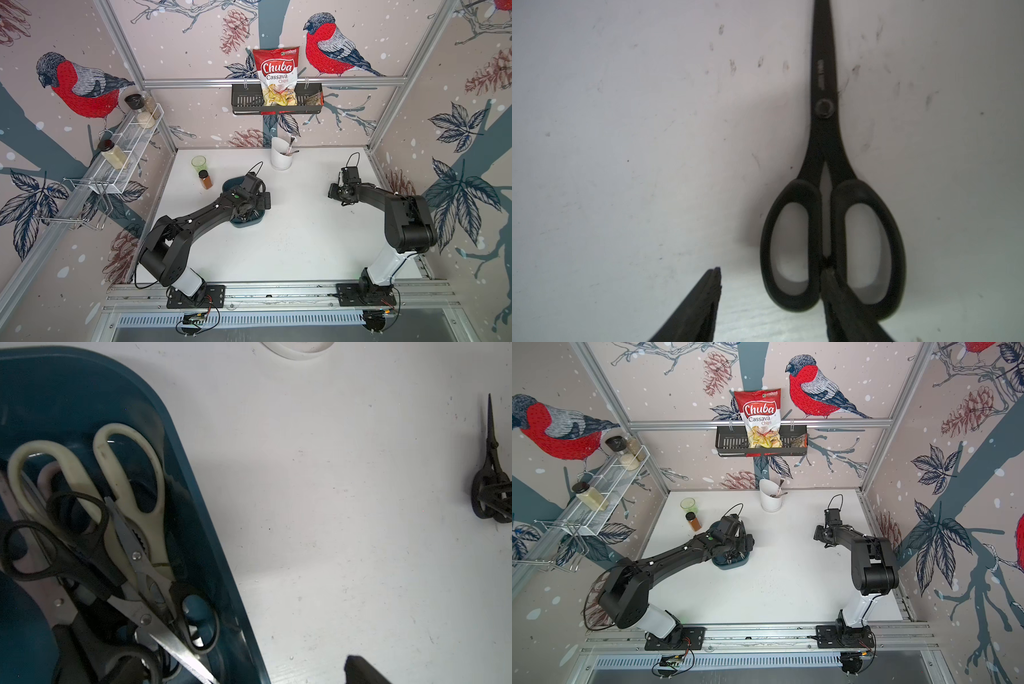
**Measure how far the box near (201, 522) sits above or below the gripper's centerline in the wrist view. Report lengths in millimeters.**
39 mm up.

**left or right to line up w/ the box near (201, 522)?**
Left.

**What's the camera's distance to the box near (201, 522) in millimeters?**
125 mm.

